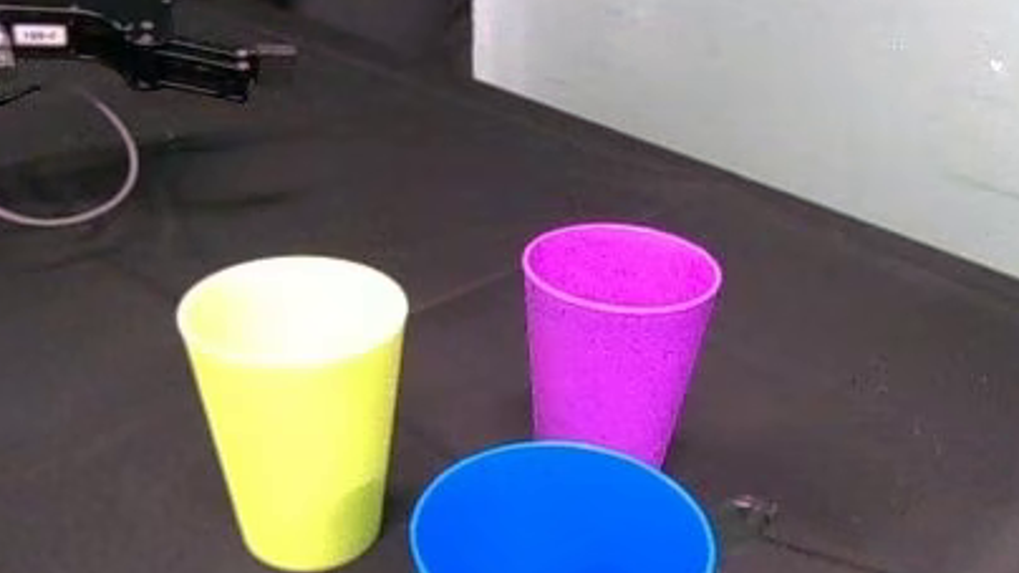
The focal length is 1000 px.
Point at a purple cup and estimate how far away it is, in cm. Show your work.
Pixel: (588, 382)
Edges: (529, 317), (696, 356)
Apparent span = √((696 - 529)² + (356 - 317)²) = 171 px
True span ≈ 5.4 cm
Distance = focal length × true span / apparent span = 1000 × 5.4 / 171 = 31.6 cm
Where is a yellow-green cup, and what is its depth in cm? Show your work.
Pixel: (291, 336)
Edges: (276, 259), (364, 551)
Apparent span = √((364 - 276)² + (551 - 259)²) = 305 px
True span ≈ 9.4 cm
Distance = focal length × true span / apparent span = 1000 × 9.4 / 305 = 30.8 cm
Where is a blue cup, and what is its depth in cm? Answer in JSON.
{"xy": [566, 559], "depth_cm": 24.8}
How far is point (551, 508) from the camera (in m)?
0.241
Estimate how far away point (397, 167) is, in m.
0.598
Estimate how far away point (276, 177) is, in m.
0.570
